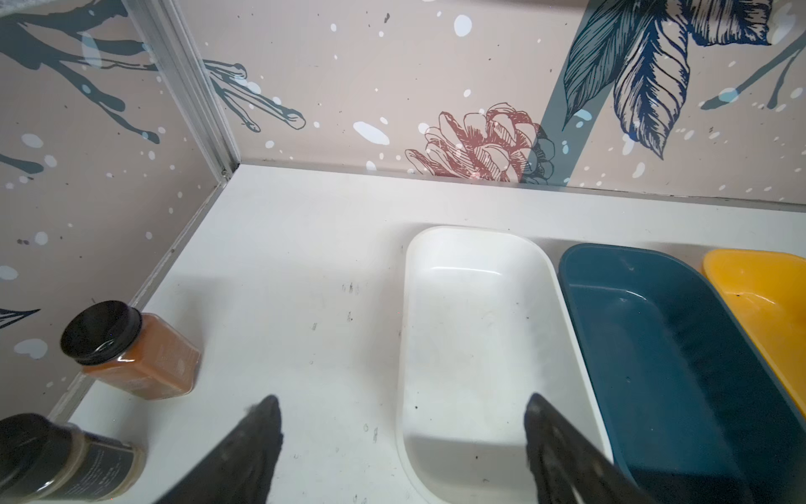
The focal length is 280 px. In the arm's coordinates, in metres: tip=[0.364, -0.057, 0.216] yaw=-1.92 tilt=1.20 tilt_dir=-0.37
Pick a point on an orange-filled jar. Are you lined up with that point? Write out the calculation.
Orange-filled jar: at (132, 352)
Going straight down, the gripper lands at: (386, 473)
Error right in the image: about -0.197 m
Error up in the image: about 0.062 m
Image right, in the arm's axes = (cos(yaw), sin(yaw)) = (cos(-1.92), sin(-1.92)) = (-0.342, -0.940)
Image up, in the arm's axes = (-sin(yaw), cos(yaw)) = (0.940, -0.342)
Move = error right * image right + error up * image up = -0.197 * (-0.342, -0.940) + 0.062 * (0.940, -0.342) = (0.126, 0.164) m
Goal = tip + move = (0.364, -0.057) + (0.126, 0.164) = (0.490, 0.107) m
Length of the move = sqrt(0.126^2 + 0.164^2) = 0.207 m
Lined up (within 0.02 m)? 0.207 >= 0.02, so no
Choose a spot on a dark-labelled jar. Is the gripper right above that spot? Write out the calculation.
Dark-labelled jar: at (68, 464)
Going straight down, the gripper lands at: (386, 473)
Error right in the image: about -0.208 m
Error up in the image: about -0.002 m
Image right, in the arm's axes = (cos(yaw), sin(yaw)) = (cos(-1.92), sin(-1.92)) = (-0.342, -0.940)
Image up, in the arm's axes = (-sin(yaw), cos(yaw)) = (0.940, -0.342)
Move = error right * image right + error up * image up = -0.208 * (-0.342, -0.940) + (-0.002) * (0.940, -0.342) = (0.069, 0.196) m
Goal = tip + move = (0.364, -0.057) + (0.069, 0.196) = (0.433, 0.139) m
Length of the move = sqrt(0.069^2 + 0.196^2) = 0.208 m
Lined up (within 0.02 m)? 0.208 >= 0.02, so no
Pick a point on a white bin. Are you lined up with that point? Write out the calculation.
White bin: at (488, 345)
Going straight down, the gripper lands at: (386, 473)
Error right in the image: about 0.111 m
Error up in the image: about 0.107 m
Image right, in the arm's axes = (cos(yaw), sin(yaw)) = (cos(-1.92), sin(-1.92)) = (-0.342, -0.940)
Image up, in the arm's axes = (-sin(yaw), cos(yaw)) = (0.940, -0.342)
Move = error right * image right + error up * image up = 0.111 * (-0.342, -0.940) + 0.107 * (0.940, -0.342) = (0.063, -0.141) m
Goal = tip + move = (0.364, -0.057) + (0.063, -0.141) = (0.427, -0.198) m
Length of the move = sqrt(0.063^2 + (-0.141)^2) = 0.154 m
Lined up (within 0.02 m)? 0.154 >= 0.02, so no
